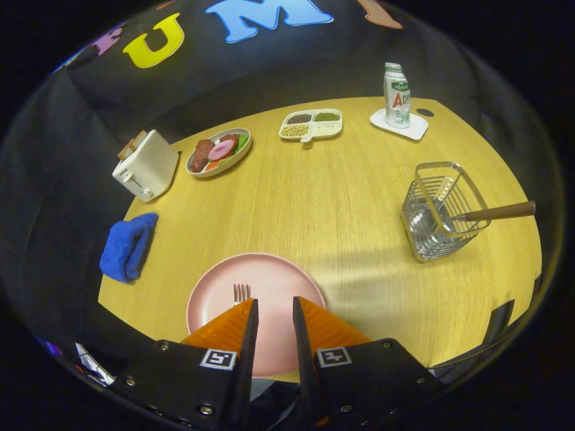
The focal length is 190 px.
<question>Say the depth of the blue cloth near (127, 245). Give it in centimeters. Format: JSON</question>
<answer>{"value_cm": 29.2}</answer>
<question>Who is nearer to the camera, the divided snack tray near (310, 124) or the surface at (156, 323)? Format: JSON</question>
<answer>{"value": "surface at (156, 323)"}</answer>
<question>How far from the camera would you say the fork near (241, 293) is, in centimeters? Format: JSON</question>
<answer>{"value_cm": 24.4}</answer>
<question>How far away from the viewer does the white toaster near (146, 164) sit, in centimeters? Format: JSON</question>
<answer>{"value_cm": 36.5}</answer>
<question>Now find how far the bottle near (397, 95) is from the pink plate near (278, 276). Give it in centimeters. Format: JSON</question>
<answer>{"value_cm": 47.2}</answer>
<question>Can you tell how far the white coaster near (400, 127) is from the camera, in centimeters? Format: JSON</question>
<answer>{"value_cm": 34.9}</answer>
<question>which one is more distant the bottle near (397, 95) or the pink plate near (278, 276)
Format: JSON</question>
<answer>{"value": "bottle"}</answer>
